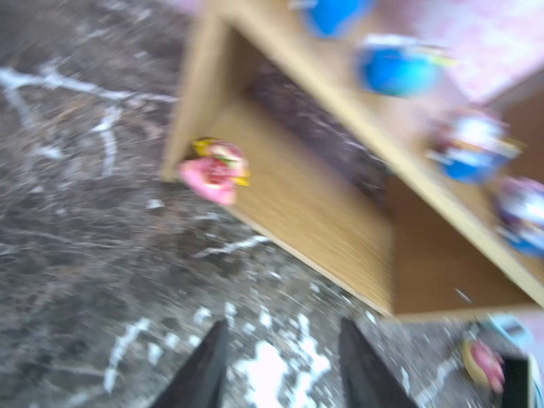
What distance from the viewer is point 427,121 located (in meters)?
0.16

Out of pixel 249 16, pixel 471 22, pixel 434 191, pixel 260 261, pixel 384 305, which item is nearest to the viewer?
pixel 249 16

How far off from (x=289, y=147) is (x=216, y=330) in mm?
253

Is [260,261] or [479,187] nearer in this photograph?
[479,187]

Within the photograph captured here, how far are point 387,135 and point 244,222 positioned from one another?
159mm

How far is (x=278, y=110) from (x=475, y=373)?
0.50 metres

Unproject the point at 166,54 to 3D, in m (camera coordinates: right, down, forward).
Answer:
(-0.128, -0.172, 0.290)

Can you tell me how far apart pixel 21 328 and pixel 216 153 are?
16.4cm

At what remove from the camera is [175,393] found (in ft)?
0.20

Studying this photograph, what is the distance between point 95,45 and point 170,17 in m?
0.12

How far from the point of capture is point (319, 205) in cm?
29.4

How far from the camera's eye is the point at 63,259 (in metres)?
0.17

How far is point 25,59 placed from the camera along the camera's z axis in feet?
0.69

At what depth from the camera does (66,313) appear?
0.536 feet

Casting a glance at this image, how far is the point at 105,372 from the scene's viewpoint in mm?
162

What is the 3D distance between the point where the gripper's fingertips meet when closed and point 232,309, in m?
0.13

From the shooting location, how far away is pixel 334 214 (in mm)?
303

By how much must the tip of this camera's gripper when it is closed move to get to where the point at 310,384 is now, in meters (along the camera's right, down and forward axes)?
(0.033, 0.117, 0.129)

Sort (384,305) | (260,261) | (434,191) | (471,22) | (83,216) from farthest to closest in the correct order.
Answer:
(471,22) > (384,305) > (260,261) > (83,216) > (434,191)

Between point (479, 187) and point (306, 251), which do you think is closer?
point (479, 187)

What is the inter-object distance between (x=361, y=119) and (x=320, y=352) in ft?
0.75

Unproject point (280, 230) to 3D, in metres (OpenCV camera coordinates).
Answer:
(0.010, 0.027, 0.248)

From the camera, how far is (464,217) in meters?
0.13

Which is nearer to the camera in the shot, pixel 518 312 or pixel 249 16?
pixel 249 16

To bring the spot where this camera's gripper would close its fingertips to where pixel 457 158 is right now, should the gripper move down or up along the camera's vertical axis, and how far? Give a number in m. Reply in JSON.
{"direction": "up", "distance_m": 0.076}

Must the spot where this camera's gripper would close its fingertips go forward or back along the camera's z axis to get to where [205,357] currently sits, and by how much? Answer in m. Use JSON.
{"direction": "back", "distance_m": 0.021}

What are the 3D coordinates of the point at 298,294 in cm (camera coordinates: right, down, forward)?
(3.0, 9.4, 25.4)
